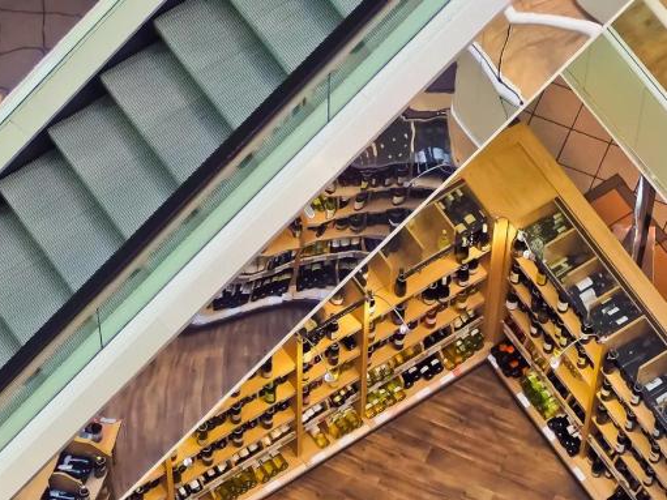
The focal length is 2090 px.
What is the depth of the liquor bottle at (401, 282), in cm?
1481.2
